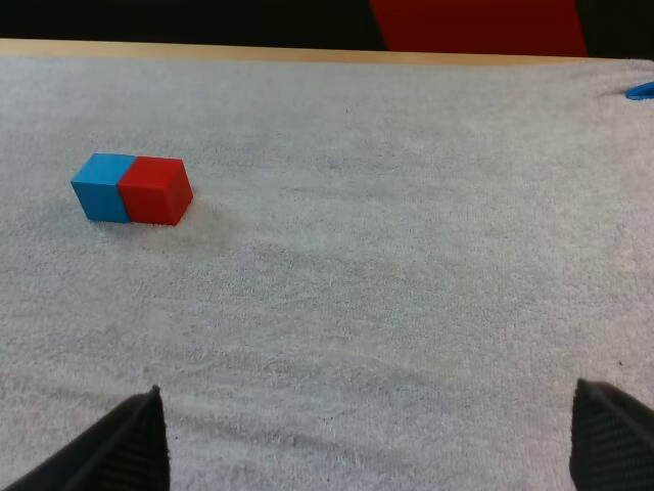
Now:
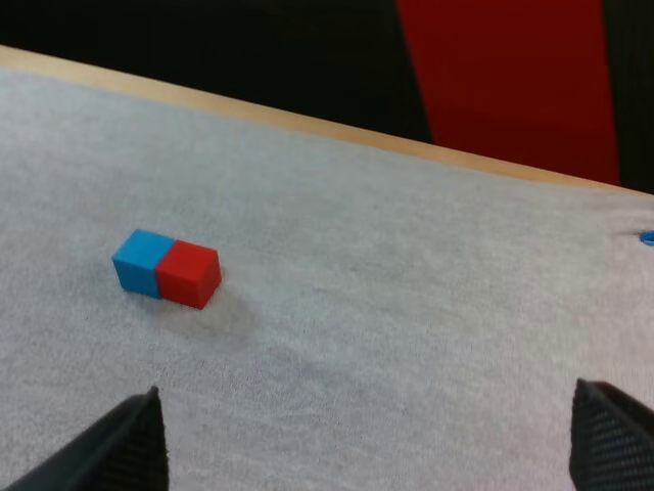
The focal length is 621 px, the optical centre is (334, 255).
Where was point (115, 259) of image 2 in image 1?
[75, 182]
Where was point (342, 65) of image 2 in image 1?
[296, 18]
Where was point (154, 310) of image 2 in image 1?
[125, 233]
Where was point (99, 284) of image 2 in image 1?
[64, 220]
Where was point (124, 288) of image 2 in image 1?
[90, 219]
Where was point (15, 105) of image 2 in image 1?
out of view
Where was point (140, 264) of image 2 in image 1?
[101, 182]
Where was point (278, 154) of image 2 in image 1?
[238, 82]
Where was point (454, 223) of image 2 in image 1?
[430, 111]
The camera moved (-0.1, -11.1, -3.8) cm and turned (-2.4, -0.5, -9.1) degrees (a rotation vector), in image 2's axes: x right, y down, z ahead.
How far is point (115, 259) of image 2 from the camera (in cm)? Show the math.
Same point in image 1: (75, 182)
Lens distortion: small
Without the rotation = (75, 182) rotated by (2.4, 0.5, 9.1) degrees = (96, 116)
Disparity in y = 116 - 259 = -143 px
Pixels from centre = 116 - 255 = -139 px
Depth = (focal length * move down - pixels from centre * move ahead) / disparity = (621 * (-11.1) - (-139) * (-3.8)) / (-143) = (-6893.1 - 528.2) / (-143) = -7421.3 / (-143) = 51.9 cm
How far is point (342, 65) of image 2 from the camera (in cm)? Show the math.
Same point in image 1: (296, 18)
Lens distortion: small
Without the rotation = (296, 18) rotated by (2.4, 0.5, 9.1) degrees = (341, -15)
Disparity in y = -15 - 65 = -80 px
Pixels from centre = -15 - 255 = -270 px
Depth = (focal length * move down - pixels from centre * move ahead) / disparity = (621 * (-11.1) - (-270) * (-3.8)) / (-80) = (-6893.1 - 1026) / (-80) = -7919.1 / (-80) = 99.0 cm
